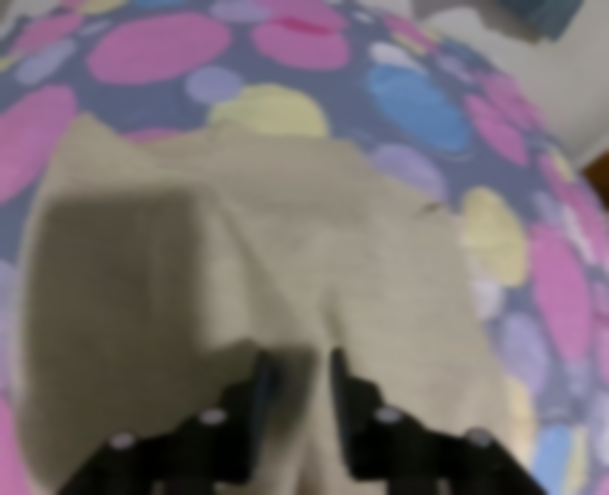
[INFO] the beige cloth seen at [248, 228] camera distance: 6.9 inches
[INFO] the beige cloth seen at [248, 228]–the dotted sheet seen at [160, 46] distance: 9.3 inches
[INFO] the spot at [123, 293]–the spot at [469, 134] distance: 15.2 inches
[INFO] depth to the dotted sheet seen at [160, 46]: 9.2 inches
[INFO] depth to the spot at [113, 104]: 7.6 inches
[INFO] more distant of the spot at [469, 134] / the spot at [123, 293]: The spot at [469, 134]
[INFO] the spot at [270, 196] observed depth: 7.4 inches
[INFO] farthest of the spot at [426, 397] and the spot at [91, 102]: The spot at [91, 102]
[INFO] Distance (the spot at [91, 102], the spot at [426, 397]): 13.1 inches
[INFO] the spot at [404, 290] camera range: 7.3 inches
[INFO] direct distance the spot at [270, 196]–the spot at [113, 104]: 6.3 inches
